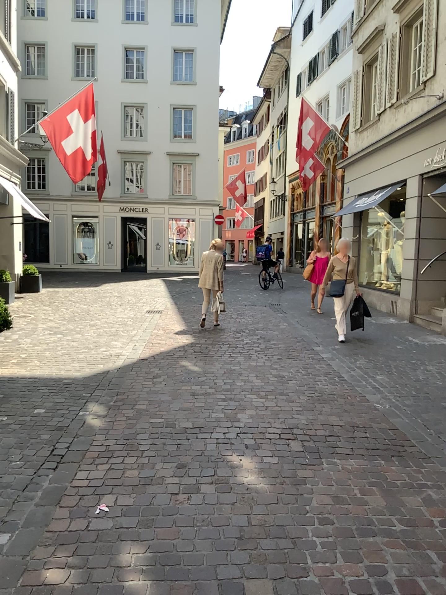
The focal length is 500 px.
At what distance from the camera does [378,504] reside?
296cm

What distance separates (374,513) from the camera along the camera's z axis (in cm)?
286

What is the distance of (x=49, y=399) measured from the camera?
4734mm

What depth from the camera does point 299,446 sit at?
376 cm

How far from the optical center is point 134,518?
276 cm

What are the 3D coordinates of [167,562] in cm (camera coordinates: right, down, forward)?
(-27, 129, 239)

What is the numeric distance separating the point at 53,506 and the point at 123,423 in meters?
1.30

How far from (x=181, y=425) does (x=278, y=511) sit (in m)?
1.45

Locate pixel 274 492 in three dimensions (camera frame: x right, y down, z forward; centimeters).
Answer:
(31, 122, 306)

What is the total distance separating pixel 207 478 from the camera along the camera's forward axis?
126 inches

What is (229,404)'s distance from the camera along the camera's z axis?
466 cm

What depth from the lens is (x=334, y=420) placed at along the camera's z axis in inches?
170

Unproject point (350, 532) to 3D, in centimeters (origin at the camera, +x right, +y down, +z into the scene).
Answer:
(68, 127, 267)

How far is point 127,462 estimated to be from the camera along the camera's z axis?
3.45 metres

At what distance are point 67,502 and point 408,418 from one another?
2981 mm
